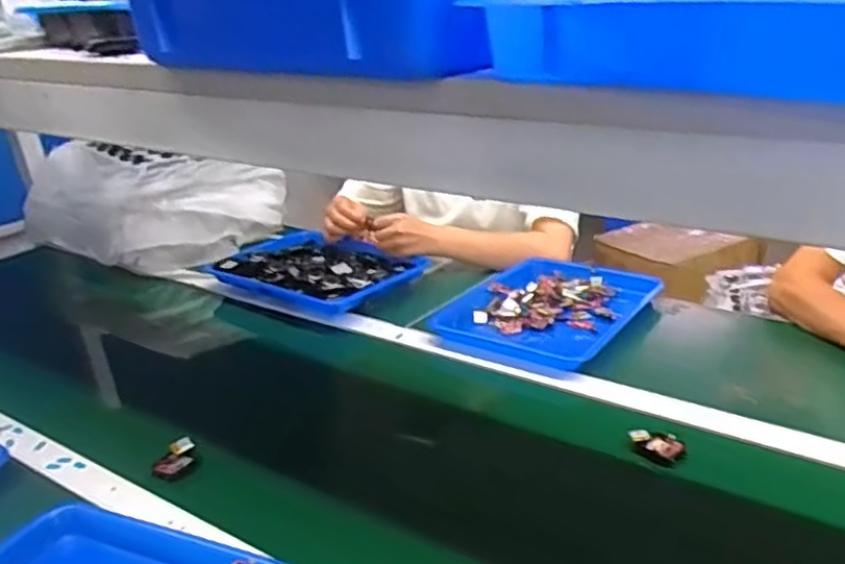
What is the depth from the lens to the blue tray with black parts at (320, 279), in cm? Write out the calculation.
Edge pixels: (212, 272), (428, 265)
Real size parallel to the image plane ~ 37.1 cm
Apparent size = sqrt((428 - 212)**2 + (272 - 265)**2) = 216 px
Focal length ~ 710 px
Distance from the camera = focal length * real size / apparent size = 710 * 37.1 / 216 = 121.9 cm
